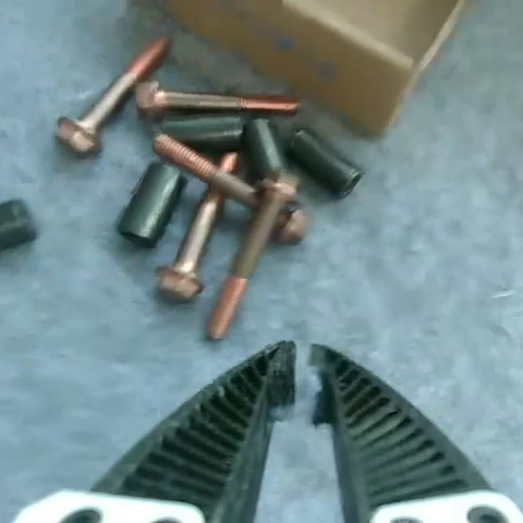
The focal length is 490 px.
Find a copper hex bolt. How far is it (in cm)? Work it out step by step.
Location: (279, 191)
Edges: (220, 338), (285, 172)
Size in the image = sqrt((285 - 220)^2 + (338 - 172)^2) = 178 px
Physical size ≈ 7.2 cm
Depth = focal length * physical size / size in the image = 490 * 7.2 / 178 = 19.8 cm
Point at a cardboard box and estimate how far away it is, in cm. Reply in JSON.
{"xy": [356, 55], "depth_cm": 20.5}
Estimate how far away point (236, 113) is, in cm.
23.4
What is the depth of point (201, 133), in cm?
21.9
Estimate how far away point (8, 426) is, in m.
0.181
